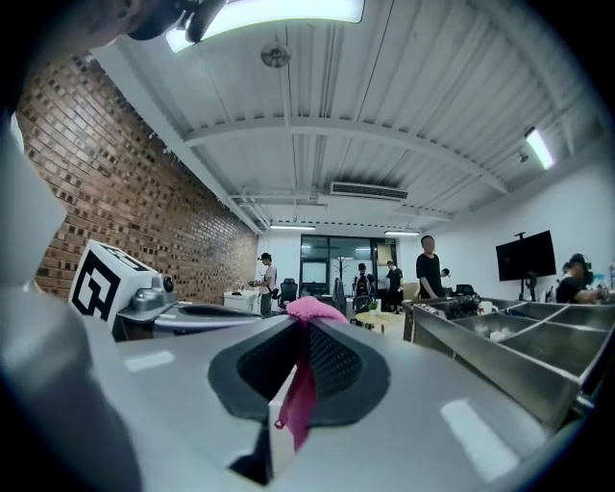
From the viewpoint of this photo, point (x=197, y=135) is 1.8 m away.
